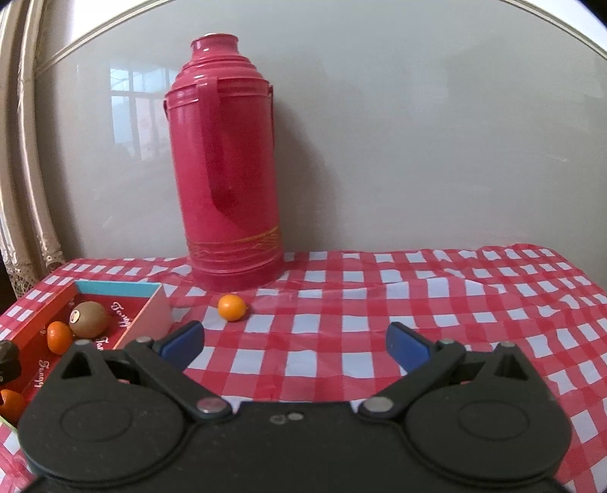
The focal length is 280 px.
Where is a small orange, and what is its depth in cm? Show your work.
Position in the image: (230, 305)
Edge pixels: (221, 297), (241, 317)
Size in the image = √((241 − 221)² + (317 − 297)²) = 28 px
Physical size ≈ 3.3 cm
Distance = focal length × physical size / size in the image = 280 × 3.3 / 28 = 33.0 cm
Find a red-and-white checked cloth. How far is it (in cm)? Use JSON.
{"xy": [310, 339], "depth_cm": 29.7}
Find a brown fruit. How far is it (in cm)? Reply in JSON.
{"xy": [89, 319], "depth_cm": 27.6}
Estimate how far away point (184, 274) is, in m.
0.443
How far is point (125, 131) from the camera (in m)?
0.460
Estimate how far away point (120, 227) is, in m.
0.551
